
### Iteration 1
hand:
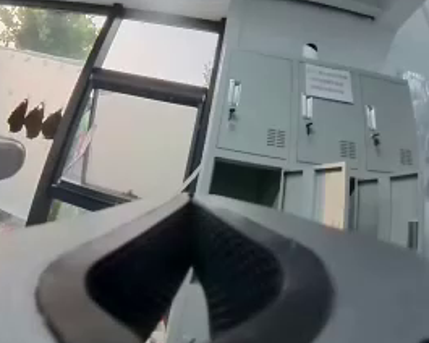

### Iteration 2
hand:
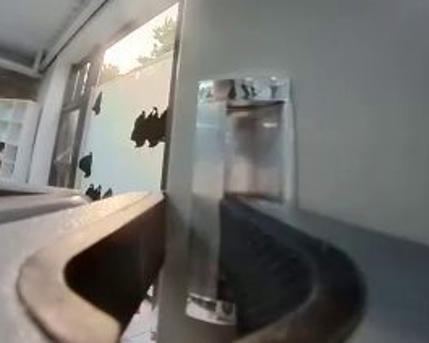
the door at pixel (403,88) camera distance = 0.10 metres

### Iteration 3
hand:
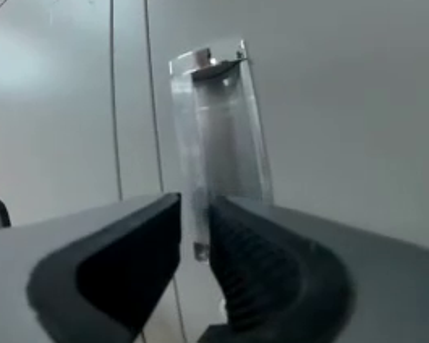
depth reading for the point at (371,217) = 0.09 metres
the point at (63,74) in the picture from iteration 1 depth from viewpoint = 1.55 metres
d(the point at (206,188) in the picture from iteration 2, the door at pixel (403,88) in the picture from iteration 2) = 0.10 metres
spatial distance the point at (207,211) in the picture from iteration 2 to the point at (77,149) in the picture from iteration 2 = 2.81 metres
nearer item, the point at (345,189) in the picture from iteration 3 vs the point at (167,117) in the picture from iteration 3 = the point at (345,189) in the picture from iteration 3
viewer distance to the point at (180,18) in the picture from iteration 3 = 0.11 metres
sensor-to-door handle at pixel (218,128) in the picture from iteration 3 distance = 0.12 metres
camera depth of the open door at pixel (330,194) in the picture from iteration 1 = 0.68 metres
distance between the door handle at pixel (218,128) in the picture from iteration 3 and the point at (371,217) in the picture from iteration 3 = 0.08 metres
